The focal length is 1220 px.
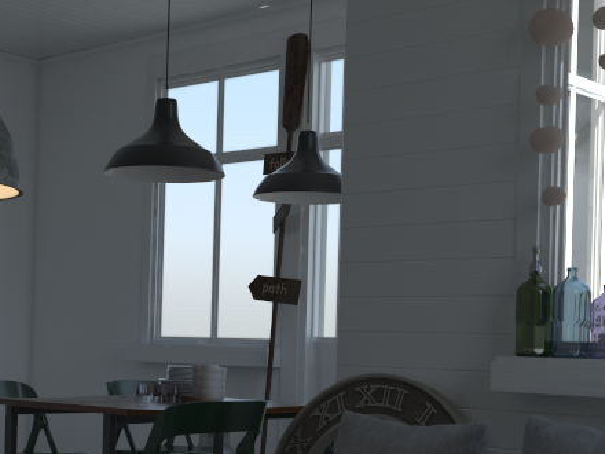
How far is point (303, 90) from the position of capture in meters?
8.62

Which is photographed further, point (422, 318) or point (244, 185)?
point (244, 185)

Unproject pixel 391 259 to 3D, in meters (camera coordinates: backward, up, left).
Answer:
(-5.16, -0.14, -0.37)

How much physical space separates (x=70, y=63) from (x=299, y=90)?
2.66m

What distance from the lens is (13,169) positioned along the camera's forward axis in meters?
2.85

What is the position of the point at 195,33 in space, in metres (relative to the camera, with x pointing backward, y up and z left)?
(-9.44, 1.47, 0.82)

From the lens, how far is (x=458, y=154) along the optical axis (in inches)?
197

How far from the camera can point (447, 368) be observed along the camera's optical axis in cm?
493

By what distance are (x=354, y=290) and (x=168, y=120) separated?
68.7 inches

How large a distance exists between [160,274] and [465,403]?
5.01 m

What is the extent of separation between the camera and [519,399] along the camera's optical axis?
471 centimetres

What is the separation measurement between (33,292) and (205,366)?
4.64m

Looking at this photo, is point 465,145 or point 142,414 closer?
point 465,145

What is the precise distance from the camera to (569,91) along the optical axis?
479cm

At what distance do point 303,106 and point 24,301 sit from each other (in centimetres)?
333

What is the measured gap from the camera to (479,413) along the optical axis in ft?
15.8

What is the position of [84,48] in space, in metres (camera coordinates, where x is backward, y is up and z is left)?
(-10.25, 1.48, 1.82)

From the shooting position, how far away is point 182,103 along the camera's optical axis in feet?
31.4

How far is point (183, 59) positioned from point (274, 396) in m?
2.73

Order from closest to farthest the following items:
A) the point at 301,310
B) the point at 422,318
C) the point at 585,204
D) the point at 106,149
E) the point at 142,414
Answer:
the point at 585,204, the point at 422,318, the point at 142,414, the point at 301,310, the point at 106,149

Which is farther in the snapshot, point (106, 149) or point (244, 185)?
point (106, 149)

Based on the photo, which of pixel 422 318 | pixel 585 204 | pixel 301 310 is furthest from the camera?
pixel 301 310

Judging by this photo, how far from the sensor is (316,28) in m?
8.64
